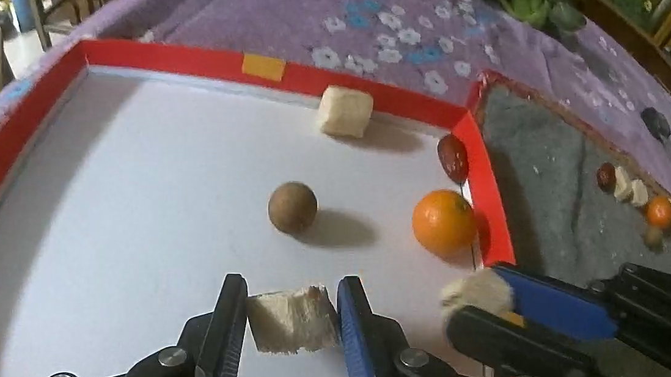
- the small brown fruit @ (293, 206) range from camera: 15.7 cm
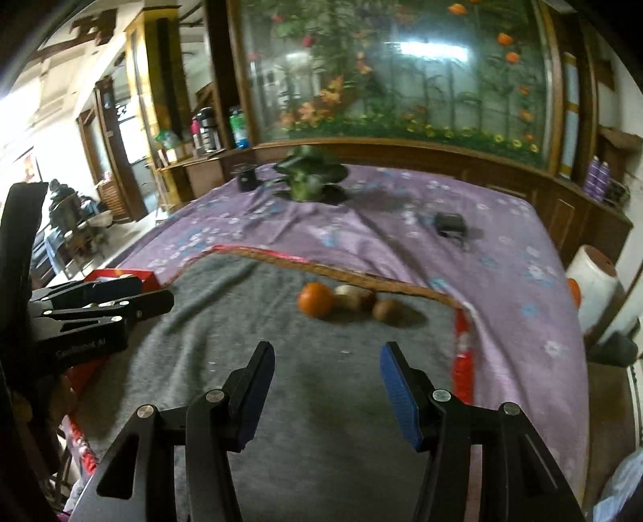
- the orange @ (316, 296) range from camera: 23.9 cm
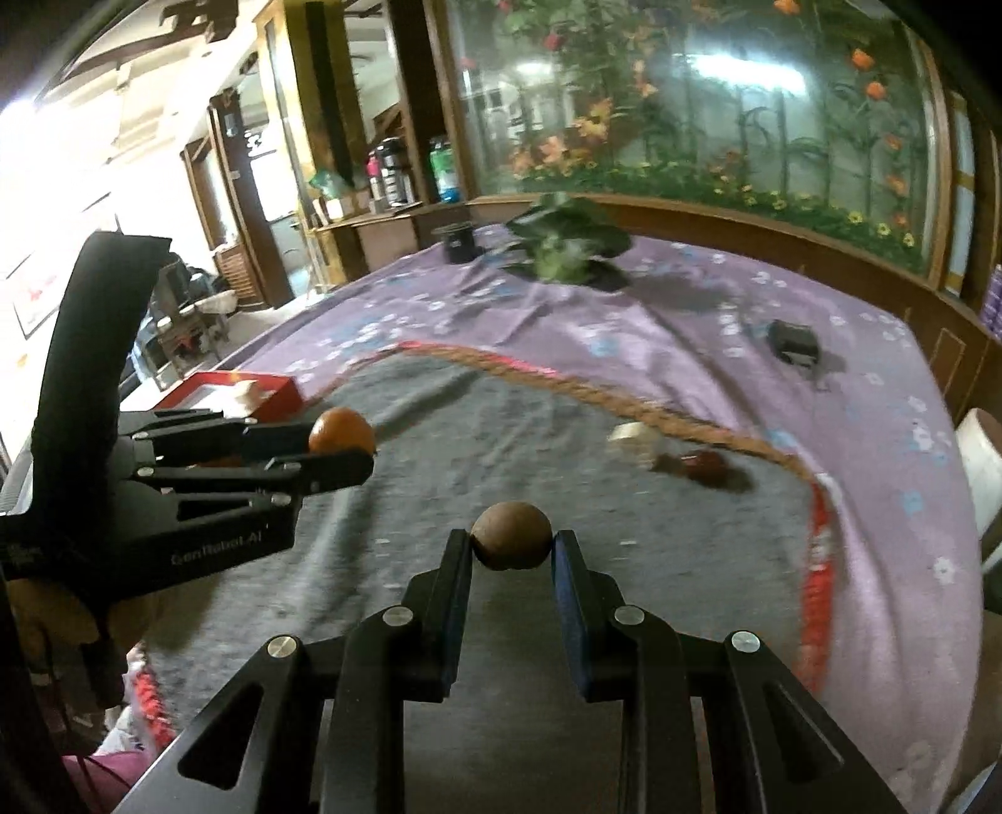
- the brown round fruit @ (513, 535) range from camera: 11.5 cm
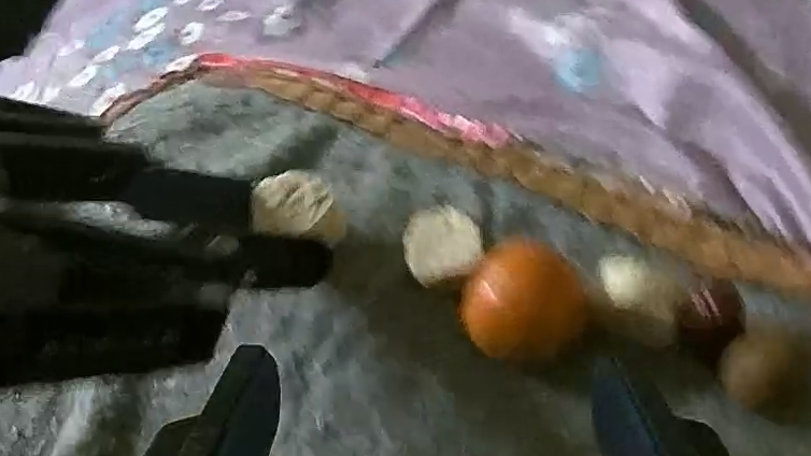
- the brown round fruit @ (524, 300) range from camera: 17.3 cm
